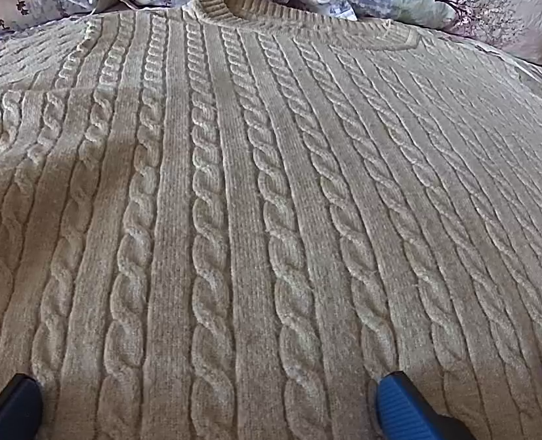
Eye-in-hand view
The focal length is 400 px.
pixel (x=339, y=164) to pixel (x=479, y=320) straight line (centimeters): 9
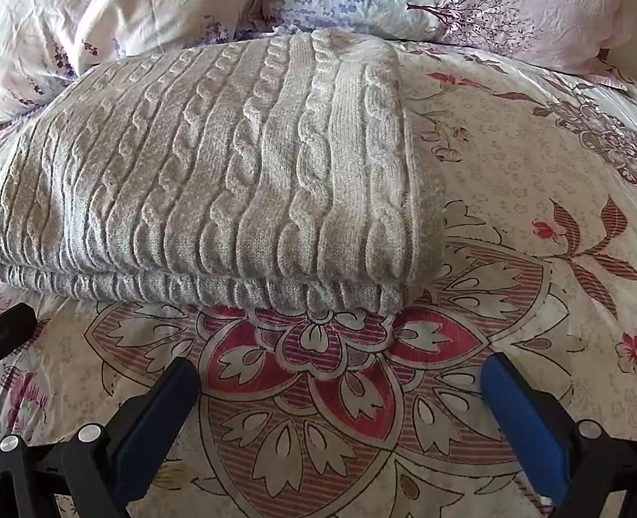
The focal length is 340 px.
pixel (x=578, y=301) to pixel (x=449, y=172) straight line (centimeters): 9
